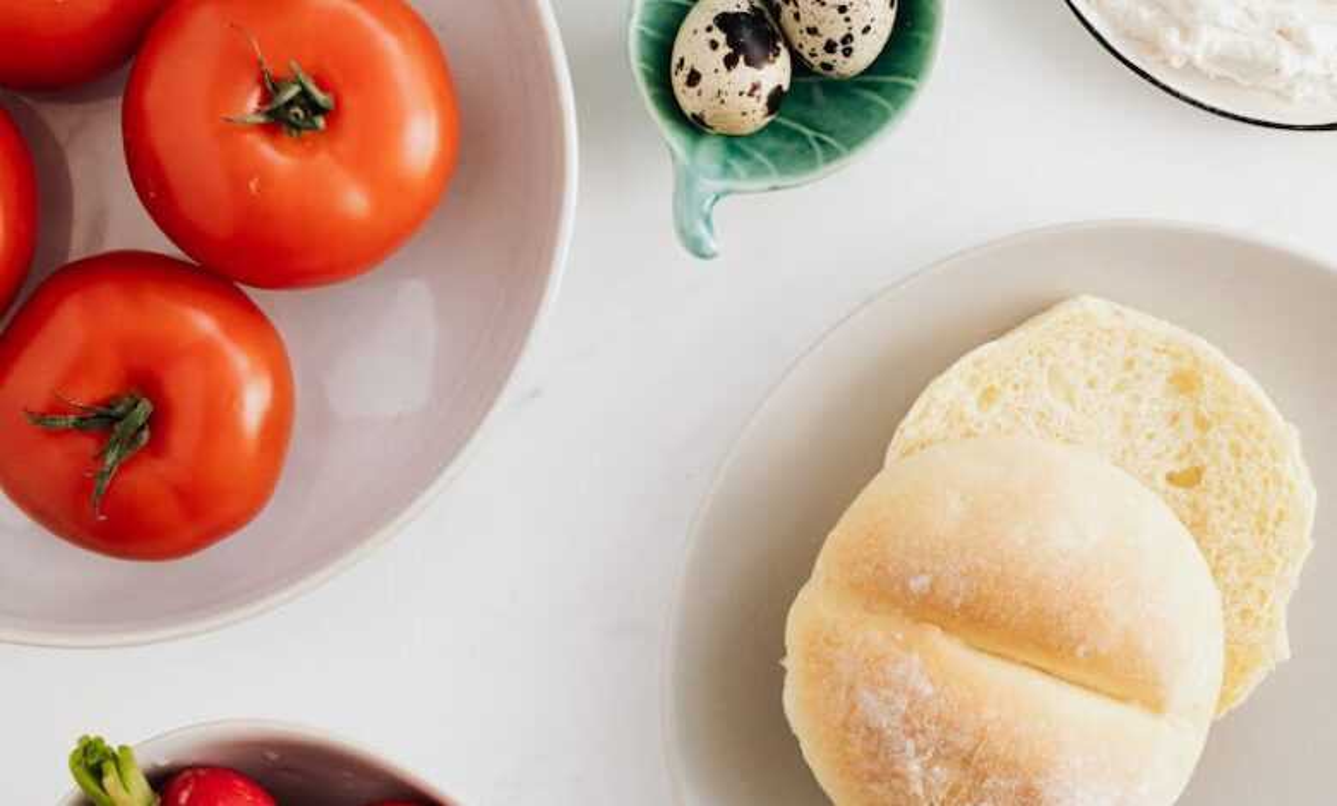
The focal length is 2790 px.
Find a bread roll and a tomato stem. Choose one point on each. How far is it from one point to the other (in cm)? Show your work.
Bread roll: at (1157, 445), depth ≈ 63.8 cm
Tomato stem: at (119, 434), depth ≈ 58.9 cm
Difference in the image plane ≈ 22.8 cm
Depth difference = 63.8 − 58.9 = 4.9 cm
Straight-line distance = √(difference in the image plane² + depth difference²) = √(22.8² + 4.9²) = 23.3 cm
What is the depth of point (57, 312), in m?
0.601
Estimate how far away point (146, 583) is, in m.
0.645
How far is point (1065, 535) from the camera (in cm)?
60.9
